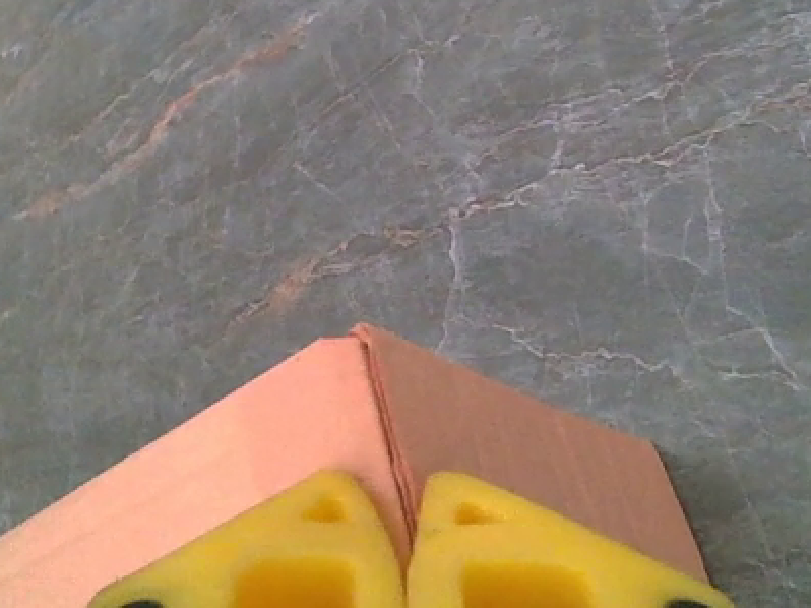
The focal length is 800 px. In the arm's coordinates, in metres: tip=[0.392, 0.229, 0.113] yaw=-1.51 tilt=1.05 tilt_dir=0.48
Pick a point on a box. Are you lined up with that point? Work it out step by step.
Box: pixel (366, 405)
Where the gripper would land if lowered vertically: (675, 550)
Offset right in the picture: about 0.000 m
Offset up in the picture: about 0.011 m
Picture right, in the arm's axes = (cos(yaw), sin(yaw)) = (cos(-1.51), sin(-1.51)) = (0.061, -0.998)
Picture up, in the arm's axes = (-sin(yaw), cos(yaw)) = (0.998, 0.061)
Move = offset right * picture right + offset up * picture up = 0.000 * (0.061, -0.998) + 0.011 * (0.998, 0.061) = (0.011, 0.001) m
Goal = tip + move = (0.392, 0.229) + (0.011, 0.001) = (0.403, 0.230) m
Length of the move = sqrt(0.011^2 + 0.001^2) = 0.011 m
Lined up (within 0.02 m)? 0.011 < 0.02, so yes
